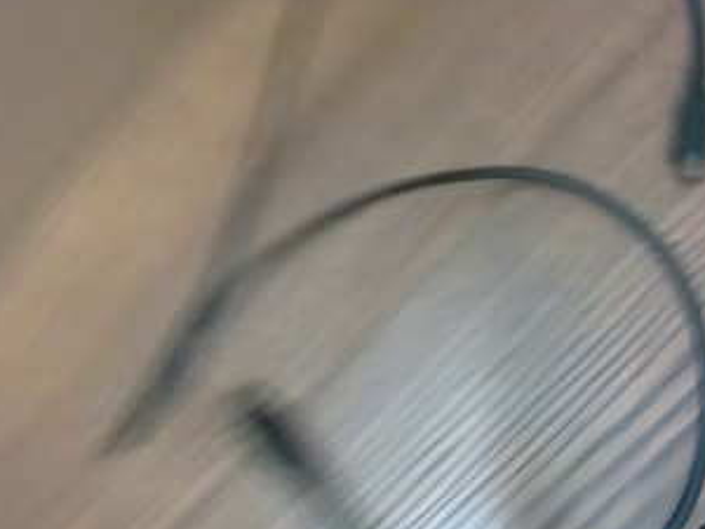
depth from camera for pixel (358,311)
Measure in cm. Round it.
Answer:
It's 28 centimeters away.
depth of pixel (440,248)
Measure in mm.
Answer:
The camera is 278 millimeters from pixel (440,248).
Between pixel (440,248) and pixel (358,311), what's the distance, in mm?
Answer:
approx 38 millimeters
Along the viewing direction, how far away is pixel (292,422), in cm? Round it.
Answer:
Approximately 28 centimeters.
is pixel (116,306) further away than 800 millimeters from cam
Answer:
Nope.
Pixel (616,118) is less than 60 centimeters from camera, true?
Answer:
Yep.
